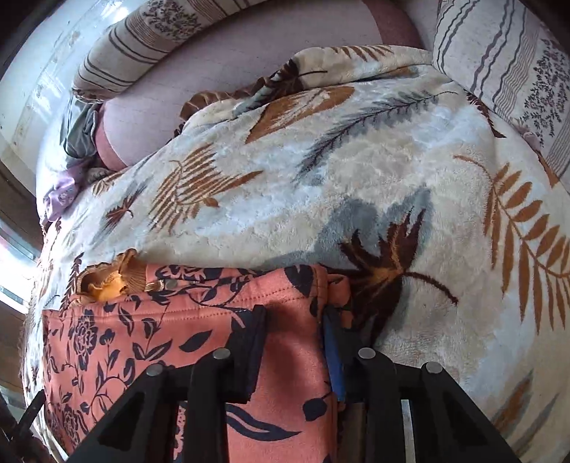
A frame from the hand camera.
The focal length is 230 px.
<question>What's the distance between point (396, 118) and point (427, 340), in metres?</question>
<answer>About 0.222 m.</answer>
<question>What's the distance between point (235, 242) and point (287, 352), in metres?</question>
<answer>About 0.107 m.</answer>
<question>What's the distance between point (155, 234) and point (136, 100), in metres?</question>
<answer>About 0.358 m.</answer>
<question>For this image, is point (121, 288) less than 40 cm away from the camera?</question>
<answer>Yes.</answer>
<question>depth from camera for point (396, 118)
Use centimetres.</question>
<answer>20.7 cm from the camera.</answer>
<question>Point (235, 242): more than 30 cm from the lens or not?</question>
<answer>No.</answer>
